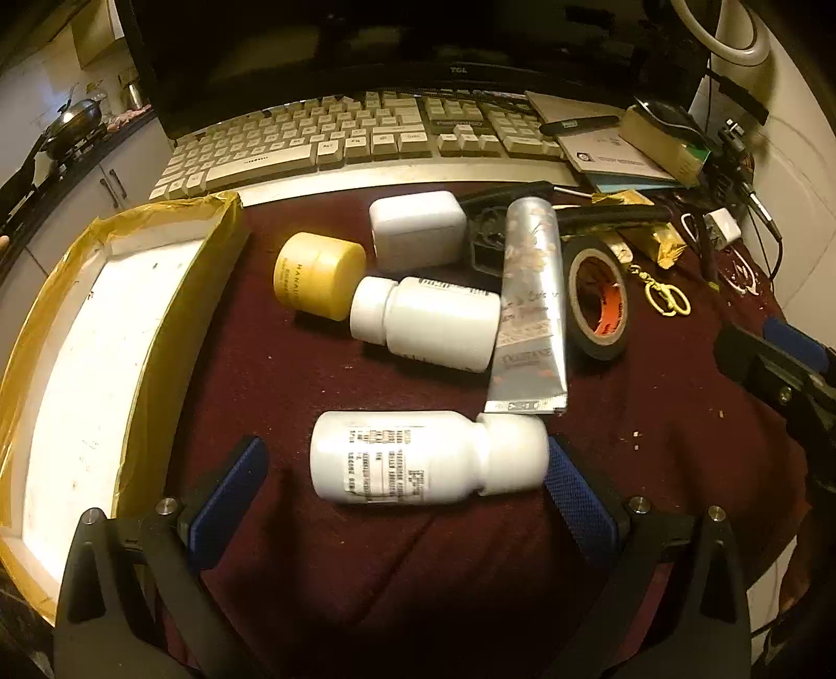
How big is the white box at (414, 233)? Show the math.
Real size ≈ 4.8 cm
Opposite edges: (372, 239), (467, 226)
Size in the image = √((467 − 372)² + (239 − 226)²) = 96 px
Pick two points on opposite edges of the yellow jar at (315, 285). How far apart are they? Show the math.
Real size ≈ 3.7 cm
Opposite edges: (308, 312), (329, 236)
Size in the image = √((329 − 308)² + (312 − 236)²) = 79 px
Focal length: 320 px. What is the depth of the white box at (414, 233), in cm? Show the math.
Depth = focal length × real size / size in the image = 320 × 4.8 / 96 = 16.0 cm
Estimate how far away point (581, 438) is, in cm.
12.4
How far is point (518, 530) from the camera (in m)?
0.106
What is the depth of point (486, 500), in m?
0.114
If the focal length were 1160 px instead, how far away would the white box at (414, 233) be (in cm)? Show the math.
Depth = focal length × real size / size in the image = 1160 × 4.8 / 96 = 58.0 cm
